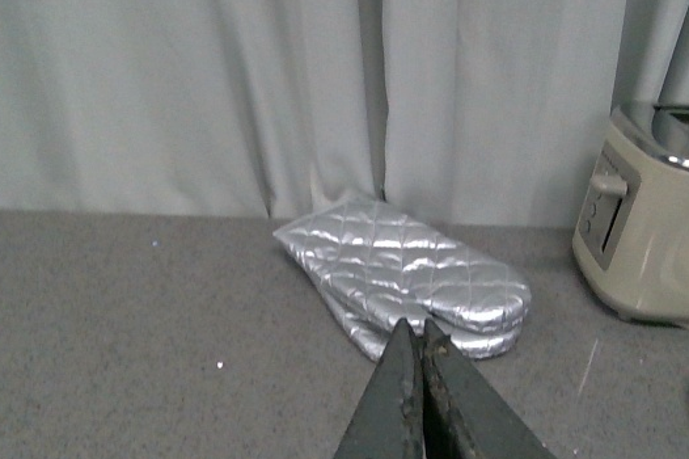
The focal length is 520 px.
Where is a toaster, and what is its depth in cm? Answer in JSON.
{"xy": [675, 241], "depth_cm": 47.7}
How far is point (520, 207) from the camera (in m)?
0.696
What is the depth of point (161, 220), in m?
0.695
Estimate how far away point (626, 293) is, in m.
0.523
